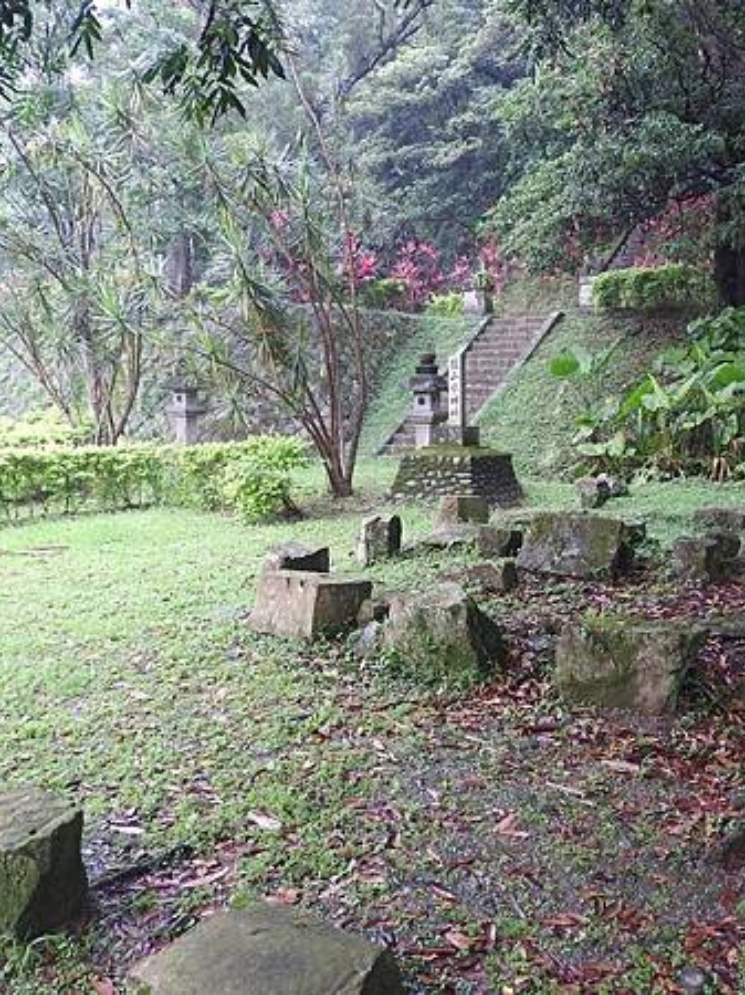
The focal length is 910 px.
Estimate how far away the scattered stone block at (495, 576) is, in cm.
501.6
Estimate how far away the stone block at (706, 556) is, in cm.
486.7
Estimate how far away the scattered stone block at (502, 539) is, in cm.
591.8
